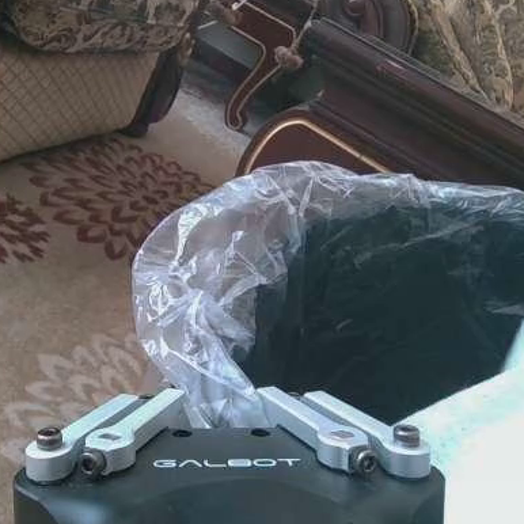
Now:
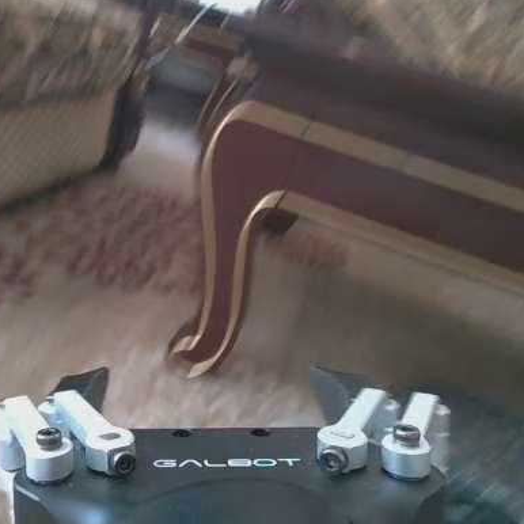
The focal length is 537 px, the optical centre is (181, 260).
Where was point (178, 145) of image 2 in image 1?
[210, 117]
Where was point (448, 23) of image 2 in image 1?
[511, 49]
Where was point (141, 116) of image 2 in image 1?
[180, 81]
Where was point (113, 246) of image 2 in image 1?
[128, 216]
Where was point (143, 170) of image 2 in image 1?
[170, 138]
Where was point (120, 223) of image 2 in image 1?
[139, 192]
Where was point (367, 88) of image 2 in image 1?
[438, 129]
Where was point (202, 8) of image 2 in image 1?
out of view
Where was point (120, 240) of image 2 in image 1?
[136, 211]
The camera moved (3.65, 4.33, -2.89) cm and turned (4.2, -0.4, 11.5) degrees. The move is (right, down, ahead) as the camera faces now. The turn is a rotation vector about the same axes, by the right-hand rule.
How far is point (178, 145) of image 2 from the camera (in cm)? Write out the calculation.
Match in image 1: (210, 117)
Lens distortion: small
With the camera's turn undone = (210, 117) rotated by (-4.2, 0.4, -11.5) degrees = (188, 155)
Shift in x = 188 - 178 = 10 px
Pixels from centre = 188 - 181 = 7 px
Depth = (focal length * move right - pixels from centre * move ahead) / shift = (537 * 3.65 - 7 * (-2.89)) / 10 = (1960.05 - (-20.23)) / 10 = 1980.28 / 10 = 198.0 cm
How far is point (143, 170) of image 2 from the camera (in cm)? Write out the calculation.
Match in image 1: (170, 138)
Lens distortion: small
With the camera's turn undone = (170, 138) rotated by (-4.2, 0.4, -11.5) degrees = (154, 183)
Shift in y = 183 - 170 = 13 px
Pixels from centre = 183 - 260 = -77 px
Depth = (focal length * move down - pixels from centre * move ahead) / shift = (537 * 4.33 - (-77) * (-2.89)) / 13 = (2325.21 - 222.53) / 13 = 2102.68 / 13 = 161.7 cm
